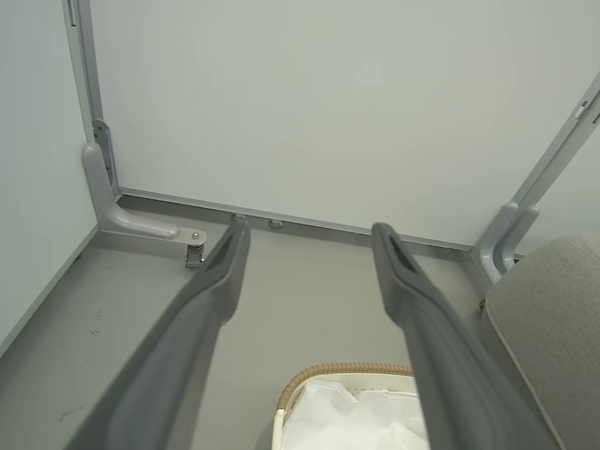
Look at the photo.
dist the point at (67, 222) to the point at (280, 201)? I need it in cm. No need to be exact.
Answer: 44 cm
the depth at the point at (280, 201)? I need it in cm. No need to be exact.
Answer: 77 cm
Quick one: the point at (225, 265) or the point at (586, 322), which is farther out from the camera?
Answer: the point at (586, 322)
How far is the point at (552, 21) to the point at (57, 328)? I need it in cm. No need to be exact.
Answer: 107 cm
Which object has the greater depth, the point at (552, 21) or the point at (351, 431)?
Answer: the point at (552, 21)
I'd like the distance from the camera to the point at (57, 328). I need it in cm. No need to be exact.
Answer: 53 cm
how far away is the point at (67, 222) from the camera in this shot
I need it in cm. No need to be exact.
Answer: 52 cm
